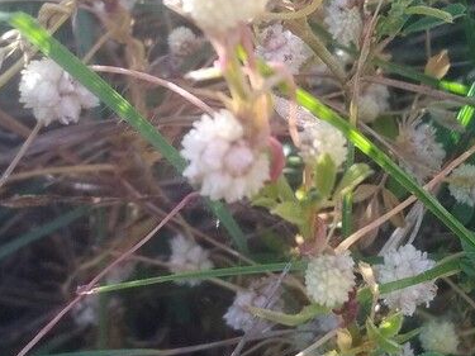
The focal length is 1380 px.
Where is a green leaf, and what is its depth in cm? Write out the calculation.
Pixel: (115, 107)
Edge pixels: (14, 13), (245, 238)
Apparent size = √((245 − 14)² + (238 − 13)²) = 322 px
True size ≈ 4.2 cm
Depth = focal length × true size / apparent size = 1380 × 4.2 / 322 = 18.0 cm
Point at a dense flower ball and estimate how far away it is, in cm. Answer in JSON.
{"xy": [223, 158], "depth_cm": 14.8}
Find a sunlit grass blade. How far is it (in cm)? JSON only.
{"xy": [436, 209], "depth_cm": 18.4}
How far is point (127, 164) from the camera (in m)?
0.225
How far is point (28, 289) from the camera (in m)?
0.255
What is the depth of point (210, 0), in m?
0.140
